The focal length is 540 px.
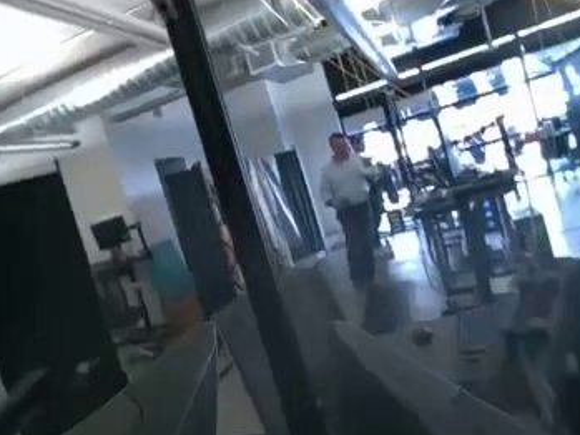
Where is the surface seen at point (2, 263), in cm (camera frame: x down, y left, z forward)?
(20.2, 128.7, 227.6)

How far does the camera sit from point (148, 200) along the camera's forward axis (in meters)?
5.449

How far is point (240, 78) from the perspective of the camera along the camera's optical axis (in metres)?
5.503

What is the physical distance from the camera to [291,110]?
5567 mm

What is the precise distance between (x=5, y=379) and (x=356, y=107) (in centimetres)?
433.2

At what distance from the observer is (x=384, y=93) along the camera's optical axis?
5686 millimetres

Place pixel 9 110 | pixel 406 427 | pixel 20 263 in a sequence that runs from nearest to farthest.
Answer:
1. pixel 406 427
2. pixel 20 263
3. pixel 9 110

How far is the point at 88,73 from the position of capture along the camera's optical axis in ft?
16.219

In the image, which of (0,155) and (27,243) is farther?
(0,155)

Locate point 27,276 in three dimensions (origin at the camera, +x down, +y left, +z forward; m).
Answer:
(0.267, 1.198, 2.331)

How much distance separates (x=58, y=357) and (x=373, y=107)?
13.779 ft

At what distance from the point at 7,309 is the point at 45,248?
1.061 ft

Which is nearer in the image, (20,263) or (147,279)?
(20,263)

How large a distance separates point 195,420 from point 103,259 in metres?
5.663

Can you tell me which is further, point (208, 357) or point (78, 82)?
point (78, 82)

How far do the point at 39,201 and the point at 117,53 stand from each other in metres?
2.902

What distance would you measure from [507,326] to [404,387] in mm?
1340

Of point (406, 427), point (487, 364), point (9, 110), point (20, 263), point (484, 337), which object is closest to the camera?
point (406, 427)

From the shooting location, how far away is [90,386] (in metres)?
2.436

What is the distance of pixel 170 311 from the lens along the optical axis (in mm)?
5593

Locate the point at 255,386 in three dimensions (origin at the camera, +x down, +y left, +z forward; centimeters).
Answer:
(43.5, 9.2, 136.8)

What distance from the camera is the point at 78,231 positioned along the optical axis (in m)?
2.494

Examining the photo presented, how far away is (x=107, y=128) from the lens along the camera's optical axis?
540.5 centimetres
